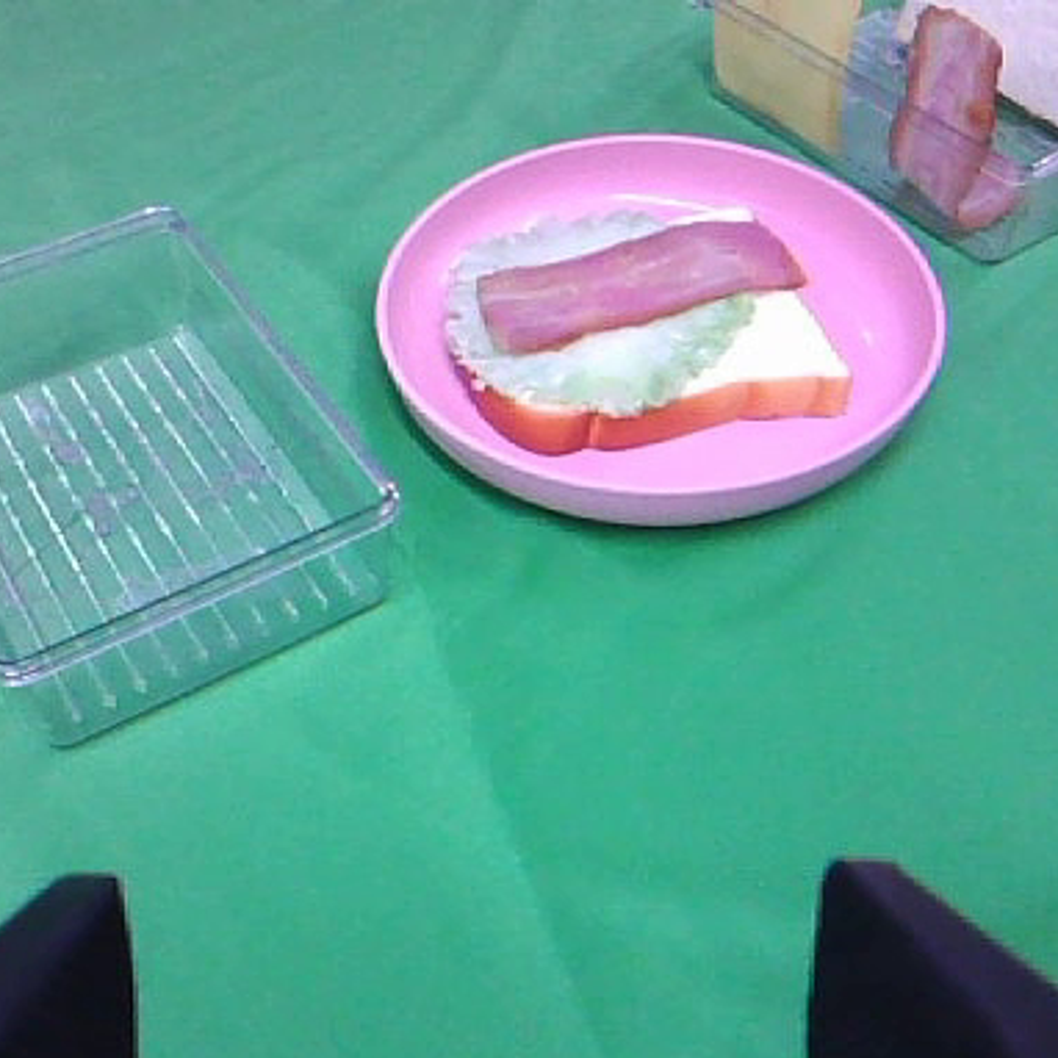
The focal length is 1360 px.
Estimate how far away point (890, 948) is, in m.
0.101
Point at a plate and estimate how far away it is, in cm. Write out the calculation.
Position in the image: (873, 292)
Edges: (378, 330), (943, 330)
Span in pixels = 943 − 378 = 565 px
Physical span ≈ 20.7 cm
Distance from the camera = focal length × physical span / span in pixels = 1360 × 20.7 / 565 = 49.8 cm
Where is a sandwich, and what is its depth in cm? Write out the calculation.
Position in the image: (610, 330)
Edges: (451, 350), (808, 307)
Span in pixels = √((808 − 451)² + (350 − 307)²) = 360 px
Physical span ≈ 13.7 cm
Distance from the camera = focal length × physical span / span in pixels = 1360 × 13.7 / 360 = 51.8 cm
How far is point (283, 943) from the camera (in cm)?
38.4
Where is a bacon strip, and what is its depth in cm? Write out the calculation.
Position in the image: (671, 270)
Edges: (486, 318), (781, 244)
Span in pixels = √((781 − 486)² + (318 − 244)²) = 304 px
Physical span ≈ 12.4 cm
Distance from the camera = focal length × physical span / span in pixels = 1360 × 12.4 / 304 = 55.5 cm
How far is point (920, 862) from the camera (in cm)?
39.5
